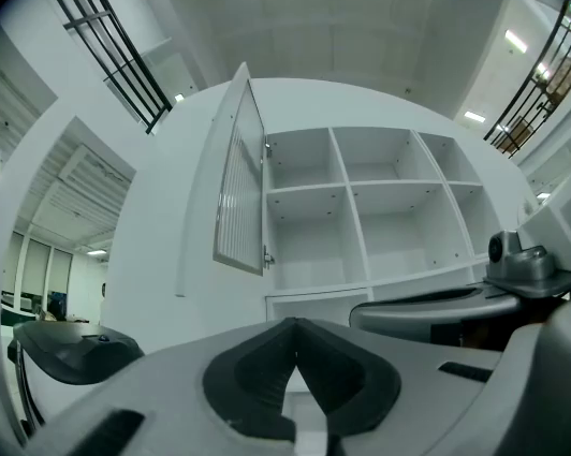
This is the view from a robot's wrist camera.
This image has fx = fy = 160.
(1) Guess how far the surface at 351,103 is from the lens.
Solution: around 108.1 centimetres
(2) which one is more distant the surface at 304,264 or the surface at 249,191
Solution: the surface at 304,264
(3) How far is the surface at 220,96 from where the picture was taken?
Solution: around 144.0 centimetres
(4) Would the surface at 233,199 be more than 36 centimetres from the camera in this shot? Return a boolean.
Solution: false
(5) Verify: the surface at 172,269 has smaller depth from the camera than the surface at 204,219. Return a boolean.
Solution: false
